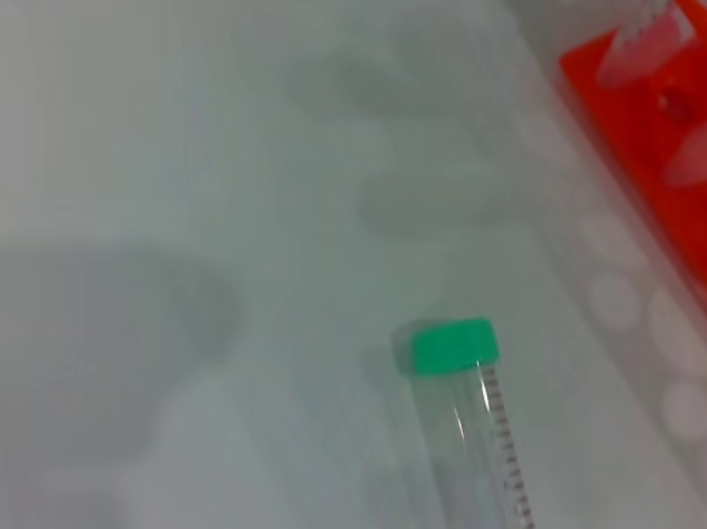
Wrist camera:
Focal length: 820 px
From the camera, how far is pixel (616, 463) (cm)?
21.1 centimeters
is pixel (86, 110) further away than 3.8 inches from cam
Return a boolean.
true
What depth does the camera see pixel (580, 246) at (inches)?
9.0 inches
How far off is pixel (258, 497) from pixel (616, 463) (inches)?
3.7 inches
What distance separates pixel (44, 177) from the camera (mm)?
182 millimeters
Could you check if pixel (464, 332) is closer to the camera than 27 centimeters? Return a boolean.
true
